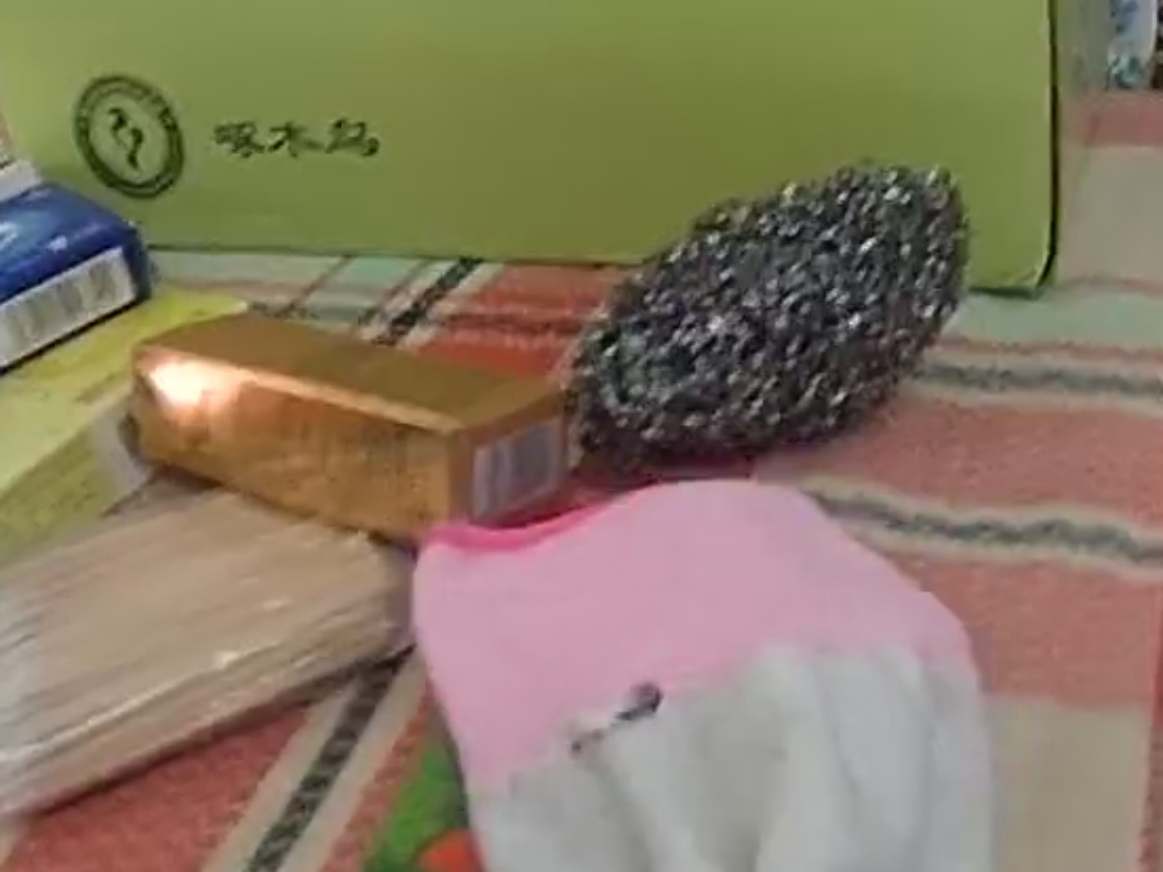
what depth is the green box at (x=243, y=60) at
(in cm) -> 34.6 cm
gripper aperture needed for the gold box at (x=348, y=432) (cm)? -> 3.2 cm
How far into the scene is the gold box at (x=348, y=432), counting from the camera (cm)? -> 25.9 cm
